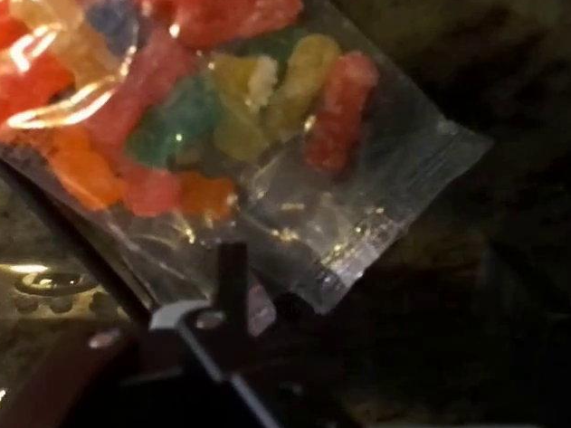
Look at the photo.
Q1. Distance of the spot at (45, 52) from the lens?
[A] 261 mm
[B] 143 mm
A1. B

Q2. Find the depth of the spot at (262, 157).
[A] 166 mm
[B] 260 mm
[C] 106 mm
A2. A

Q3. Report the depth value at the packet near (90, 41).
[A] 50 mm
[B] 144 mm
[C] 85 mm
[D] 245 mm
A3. B

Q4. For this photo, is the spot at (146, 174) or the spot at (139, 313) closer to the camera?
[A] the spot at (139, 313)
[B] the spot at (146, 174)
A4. B

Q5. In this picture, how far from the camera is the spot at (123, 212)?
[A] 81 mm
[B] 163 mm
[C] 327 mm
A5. B

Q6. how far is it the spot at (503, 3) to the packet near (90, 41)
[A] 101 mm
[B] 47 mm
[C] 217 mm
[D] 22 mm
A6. A

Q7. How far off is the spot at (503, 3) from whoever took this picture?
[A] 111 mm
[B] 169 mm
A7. B

